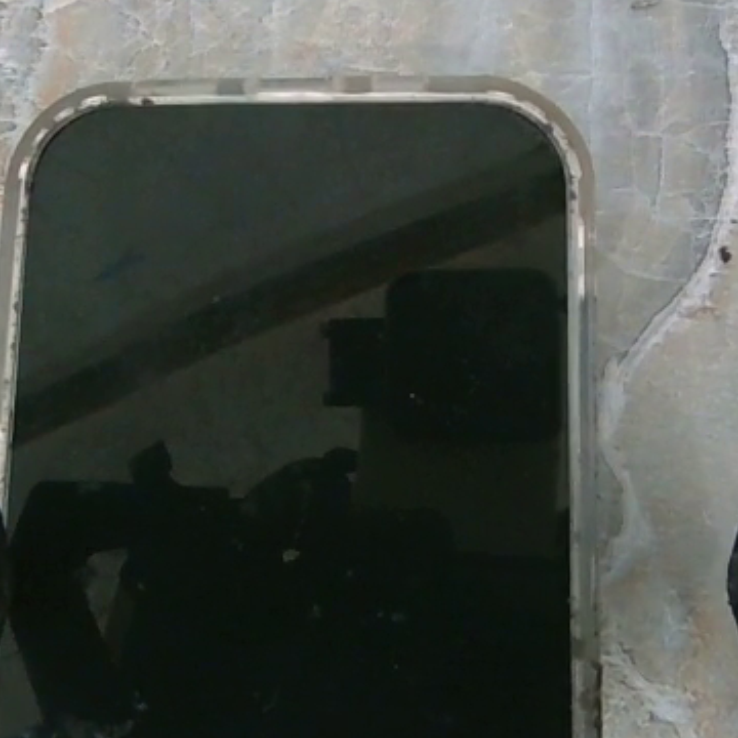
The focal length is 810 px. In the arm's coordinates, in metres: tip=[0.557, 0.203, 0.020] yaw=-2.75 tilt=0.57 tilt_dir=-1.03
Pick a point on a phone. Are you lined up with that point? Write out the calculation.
Phone: at (298, 437)
Where the gripper would land: (378, 532)
Gap right in the image ~ -0.011 m
Gap up in the image ~ 0.011 m
Image right, in the arm's axes = (cos(yaw), sin(yaw)) = (cos(-2.75), sin(-2.75)) = (-0.924, -0.382)
Image up, in the arm's axes = (-sin(yaw), cos(yaw)) = (0.382, -0.924)
Move = gap right * image right + gap up * image up = -0.011 * (-0.924, -0.382) + 0.011 * (0.382, -0.924) = (0.014, -0.006) m
Target = tip + move = (0.557, 0.203) + (0.014, -0.006) = (0.571, 0.197) m
Length of the move = sqrt(0.014**2 + (-0.006)**2) = 0.015 m
Lined up (within 0.02 m)? 0.015 < 0.02, so yes
